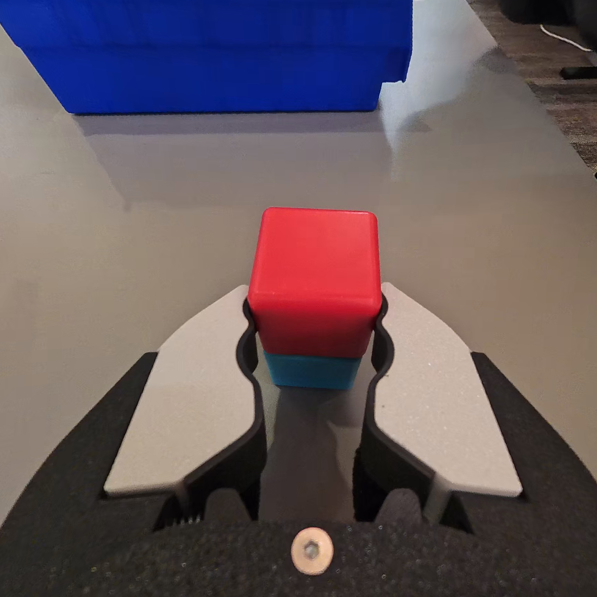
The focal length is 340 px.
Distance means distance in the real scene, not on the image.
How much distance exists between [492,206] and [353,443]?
0.194 meters

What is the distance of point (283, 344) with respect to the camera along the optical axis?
0.128 meters

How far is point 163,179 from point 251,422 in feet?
0.791

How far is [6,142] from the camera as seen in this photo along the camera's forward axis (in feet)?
0.963

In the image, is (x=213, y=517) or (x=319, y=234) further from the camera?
(x=319, y=234)

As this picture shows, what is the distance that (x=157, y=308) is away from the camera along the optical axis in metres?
0.202

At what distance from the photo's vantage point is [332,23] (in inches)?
9.67

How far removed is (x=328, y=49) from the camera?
0.261 metres

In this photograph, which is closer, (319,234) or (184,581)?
(184,581)

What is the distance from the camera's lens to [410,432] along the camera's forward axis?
6.8cm

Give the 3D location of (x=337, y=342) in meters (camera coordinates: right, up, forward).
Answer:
(0.014, -0.016, 0.122)

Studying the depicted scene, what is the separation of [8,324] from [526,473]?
9.77 inches

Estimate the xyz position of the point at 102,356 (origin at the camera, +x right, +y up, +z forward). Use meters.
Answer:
(-0.104, -0.032, 0.187)

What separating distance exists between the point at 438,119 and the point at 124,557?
1.142 ft

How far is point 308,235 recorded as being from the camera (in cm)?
11.7

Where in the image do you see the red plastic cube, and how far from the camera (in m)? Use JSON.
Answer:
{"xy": [314, 279], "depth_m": 0.107}

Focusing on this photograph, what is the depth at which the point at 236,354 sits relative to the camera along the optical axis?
0.300 feet

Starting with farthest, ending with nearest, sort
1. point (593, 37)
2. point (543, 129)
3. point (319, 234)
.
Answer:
point (543, 129)
point (593, 37)
point (319, 234)
